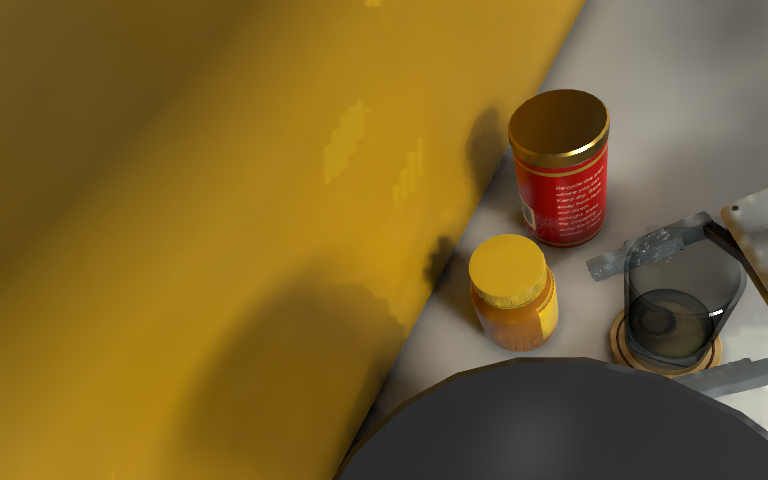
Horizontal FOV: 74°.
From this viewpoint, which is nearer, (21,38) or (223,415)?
(21,38)

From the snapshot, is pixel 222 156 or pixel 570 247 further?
pixel 570 247

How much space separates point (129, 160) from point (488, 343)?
1.120 feet

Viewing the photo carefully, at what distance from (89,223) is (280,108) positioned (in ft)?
0.384

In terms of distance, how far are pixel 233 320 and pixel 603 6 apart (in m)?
0.646

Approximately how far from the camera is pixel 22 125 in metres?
0.183

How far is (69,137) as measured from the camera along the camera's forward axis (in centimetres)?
19.7

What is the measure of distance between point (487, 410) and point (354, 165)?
0.789 ft

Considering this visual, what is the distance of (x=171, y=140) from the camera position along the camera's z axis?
0.233 meters

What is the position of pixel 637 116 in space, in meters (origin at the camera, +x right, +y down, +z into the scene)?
(0.276, -0.134, 0.555)

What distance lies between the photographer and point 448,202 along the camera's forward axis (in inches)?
19.34

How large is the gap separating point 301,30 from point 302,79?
0.026 m

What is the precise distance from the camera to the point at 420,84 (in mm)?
398

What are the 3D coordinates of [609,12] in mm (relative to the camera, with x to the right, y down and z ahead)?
(295, -297, 667)

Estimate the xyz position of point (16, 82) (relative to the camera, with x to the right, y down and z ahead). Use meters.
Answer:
(-0.128, -0.055, 0.178)

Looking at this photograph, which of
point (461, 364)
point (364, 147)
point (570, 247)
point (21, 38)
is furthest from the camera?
point (570, 247)

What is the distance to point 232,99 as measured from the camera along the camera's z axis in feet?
0.838

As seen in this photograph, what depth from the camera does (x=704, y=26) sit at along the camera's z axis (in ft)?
1.966

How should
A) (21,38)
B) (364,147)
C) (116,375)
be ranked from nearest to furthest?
(21,38) → (116,375) → (364,147)

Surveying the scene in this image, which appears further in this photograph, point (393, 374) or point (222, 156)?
point (393, 374)

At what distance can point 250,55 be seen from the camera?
258 mm

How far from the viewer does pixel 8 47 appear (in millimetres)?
174

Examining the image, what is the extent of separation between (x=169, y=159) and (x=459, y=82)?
290 millimetres
